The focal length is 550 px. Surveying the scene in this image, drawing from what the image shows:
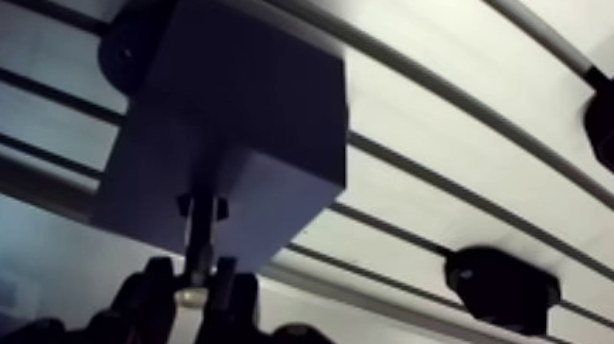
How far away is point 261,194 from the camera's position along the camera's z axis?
0.187 meters

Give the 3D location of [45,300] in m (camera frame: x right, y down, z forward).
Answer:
(-0.212, 0.101, 0.394)

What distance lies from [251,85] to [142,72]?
0.197 feet

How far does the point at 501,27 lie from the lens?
0.683 feet

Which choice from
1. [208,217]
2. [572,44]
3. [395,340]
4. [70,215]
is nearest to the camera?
[208,217]

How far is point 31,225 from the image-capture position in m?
0.310

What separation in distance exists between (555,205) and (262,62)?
0.196m

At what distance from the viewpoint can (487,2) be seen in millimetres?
202

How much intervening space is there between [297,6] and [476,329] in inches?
12.44

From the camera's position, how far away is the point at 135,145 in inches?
6.66

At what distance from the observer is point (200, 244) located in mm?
176

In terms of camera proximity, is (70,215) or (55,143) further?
(70,215)

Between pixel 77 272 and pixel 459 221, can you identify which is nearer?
pixel 459 221

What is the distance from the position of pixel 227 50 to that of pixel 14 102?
0.134m

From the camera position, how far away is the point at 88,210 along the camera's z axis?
30.6cm

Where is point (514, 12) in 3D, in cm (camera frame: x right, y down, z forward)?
(8.7, -6.9, 21.0)

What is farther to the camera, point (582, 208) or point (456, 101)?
point (582, 208)

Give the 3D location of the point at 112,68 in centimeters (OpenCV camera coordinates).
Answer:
(-8.2, -4.5, 21.8)

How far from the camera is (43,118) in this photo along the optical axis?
258 millimetres

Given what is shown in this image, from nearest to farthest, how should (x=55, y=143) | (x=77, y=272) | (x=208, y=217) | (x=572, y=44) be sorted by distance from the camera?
1. (x=208, y=217)
2. (x=572, y=44)
3. (x=55, y=143)
4. (x=77, y=272)

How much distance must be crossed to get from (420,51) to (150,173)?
0.394 feet

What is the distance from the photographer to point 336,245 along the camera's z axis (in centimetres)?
33.4

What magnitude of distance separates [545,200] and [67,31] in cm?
26.3
